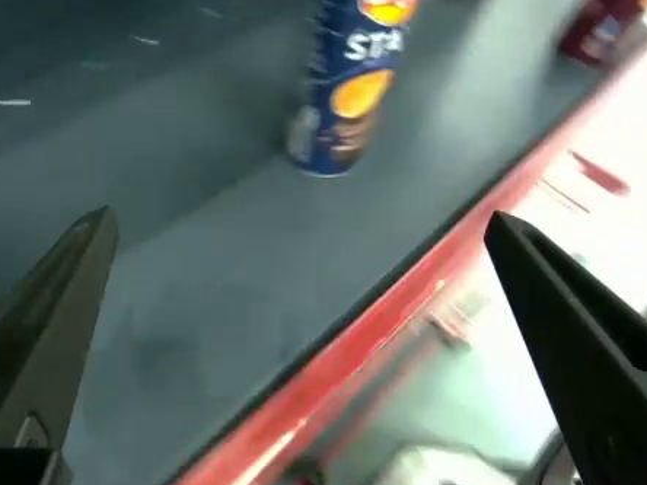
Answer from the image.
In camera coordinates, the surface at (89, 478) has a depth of 10.0in.
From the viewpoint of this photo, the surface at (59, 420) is 3.3in away.
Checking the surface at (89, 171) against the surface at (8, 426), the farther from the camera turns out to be the surface at (89, 171).
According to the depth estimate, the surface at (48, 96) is 14.7in from the camera.
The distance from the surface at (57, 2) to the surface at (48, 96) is 3.0in.
